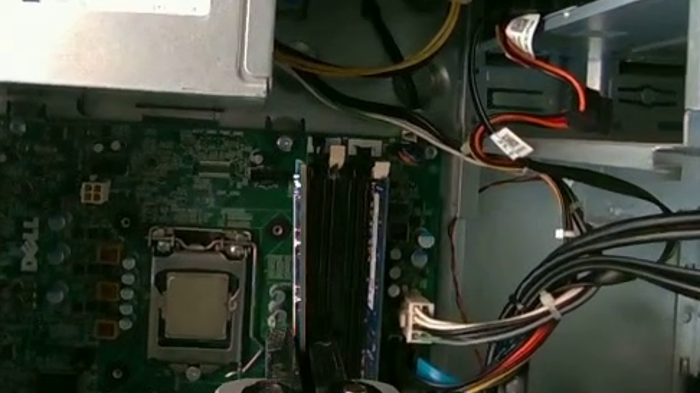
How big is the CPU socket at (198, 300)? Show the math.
Real size ≈ 6.5 cm
Edge pixels: (196, 362), (202, 229)
Size in the image = √((202 − 196)² + (362 − 229)²) = 133 px
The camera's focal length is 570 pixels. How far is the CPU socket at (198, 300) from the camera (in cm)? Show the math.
Depth = focal length × real size ÷ size in the image = 570 × 6.5 ÷ 133 = 27.9 cm
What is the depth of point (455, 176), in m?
0.293
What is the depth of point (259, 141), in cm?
28.4
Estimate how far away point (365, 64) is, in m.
0.294
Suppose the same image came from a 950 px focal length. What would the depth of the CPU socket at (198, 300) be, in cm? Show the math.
Depth = focal length × real size ÷ size in the image = 950 × 6.5 ÷ 133 = 46.4 cm
